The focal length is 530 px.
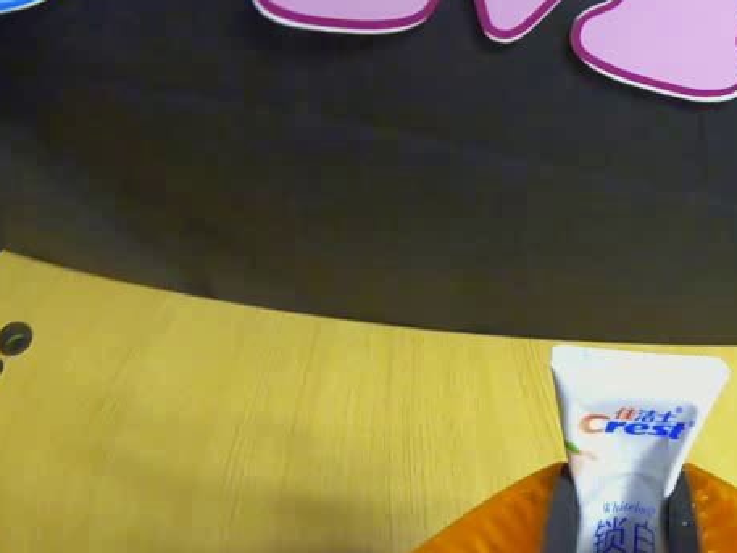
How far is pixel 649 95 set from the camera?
31.7 centimetres

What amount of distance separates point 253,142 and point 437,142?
0.489ft

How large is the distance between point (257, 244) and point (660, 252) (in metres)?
0.381

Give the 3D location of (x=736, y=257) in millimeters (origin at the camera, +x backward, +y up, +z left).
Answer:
(-411, 19, -356)

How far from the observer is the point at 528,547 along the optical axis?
0.095 m

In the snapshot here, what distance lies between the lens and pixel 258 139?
39.7 centimetres

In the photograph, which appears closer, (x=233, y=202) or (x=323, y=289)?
(x=233, y=202)

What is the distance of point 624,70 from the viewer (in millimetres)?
305

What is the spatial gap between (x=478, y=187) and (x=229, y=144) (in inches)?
8.28

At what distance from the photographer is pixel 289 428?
1.433ft

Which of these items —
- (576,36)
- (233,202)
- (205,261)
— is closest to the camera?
(576,36)

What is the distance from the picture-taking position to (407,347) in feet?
1.763

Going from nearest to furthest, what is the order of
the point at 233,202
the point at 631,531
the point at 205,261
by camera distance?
the point at 631,531 < the point at 233,202 < the point at 205,261

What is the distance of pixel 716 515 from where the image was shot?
0.088 m

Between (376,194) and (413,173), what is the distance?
0.127 ft

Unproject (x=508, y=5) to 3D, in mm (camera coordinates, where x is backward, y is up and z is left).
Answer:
(-291, 201, -73)

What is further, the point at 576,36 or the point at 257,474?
the point at 257,474

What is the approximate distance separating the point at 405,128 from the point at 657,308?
338mm

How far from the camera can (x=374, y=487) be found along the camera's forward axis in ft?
1.268

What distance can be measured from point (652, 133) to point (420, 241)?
22.1cm

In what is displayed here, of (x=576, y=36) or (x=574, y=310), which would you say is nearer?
(x=576, y=36)

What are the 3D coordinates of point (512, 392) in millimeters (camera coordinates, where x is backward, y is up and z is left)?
(-481, -129, -133)

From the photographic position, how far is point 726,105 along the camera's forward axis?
1.004 feet
